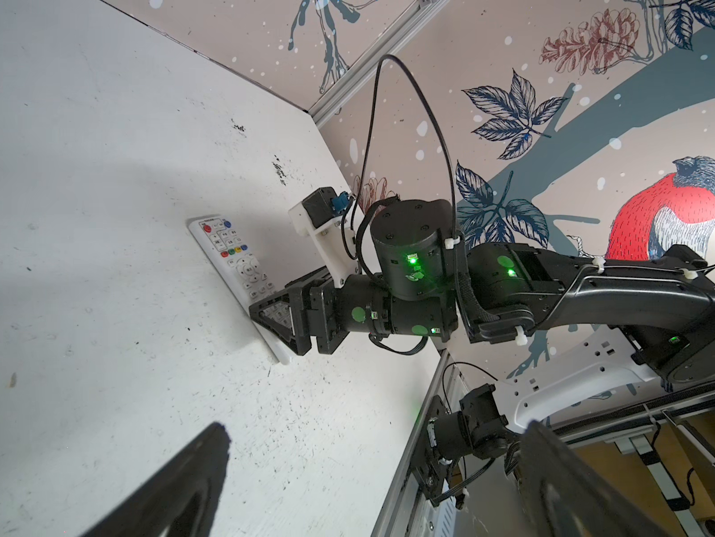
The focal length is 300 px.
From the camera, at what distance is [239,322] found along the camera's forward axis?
34.1 cm

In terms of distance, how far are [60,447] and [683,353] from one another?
529mm

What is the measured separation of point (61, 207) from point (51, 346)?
11.0 centimetres

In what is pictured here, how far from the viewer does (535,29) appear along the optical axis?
628 millimetres

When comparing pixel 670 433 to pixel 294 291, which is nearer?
pixel 294 291

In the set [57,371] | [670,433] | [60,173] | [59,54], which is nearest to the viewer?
[57,371]

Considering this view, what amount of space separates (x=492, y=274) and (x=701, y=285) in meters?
0.21

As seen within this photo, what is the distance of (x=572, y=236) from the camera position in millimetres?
649

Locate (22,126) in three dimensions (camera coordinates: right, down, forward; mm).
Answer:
(-278, -110, 264)

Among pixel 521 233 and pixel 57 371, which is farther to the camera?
pixel 521 233

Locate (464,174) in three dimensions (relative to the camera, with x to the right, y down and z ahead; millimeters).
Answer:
(268, -220, 733)

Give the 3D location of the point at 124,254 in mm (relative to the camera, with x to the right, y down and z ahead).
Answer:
(-207, -12, 279)

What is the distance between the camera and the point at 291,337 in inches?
12.33

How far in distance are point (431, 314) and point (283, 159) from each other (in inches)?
17.99

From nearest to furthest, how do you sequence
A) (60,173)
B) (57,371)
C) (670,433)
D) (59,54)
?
(57,371) < (60,173) < (59,54) < (670,433)

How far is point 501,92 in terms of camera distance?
2.205ft

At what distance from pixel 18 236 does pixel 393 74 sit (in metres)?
0.80

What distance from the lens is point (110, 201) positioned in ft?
0.96

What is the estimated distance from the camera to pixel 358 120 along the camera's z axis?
0.84 m

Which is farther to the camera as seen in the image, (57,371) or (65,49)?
(65,49)

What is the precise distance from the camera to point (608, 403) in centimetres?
69.5

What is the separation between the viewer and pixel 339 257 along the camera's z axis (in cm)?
32.0

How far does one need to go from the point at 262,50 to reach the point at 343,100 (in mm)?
266
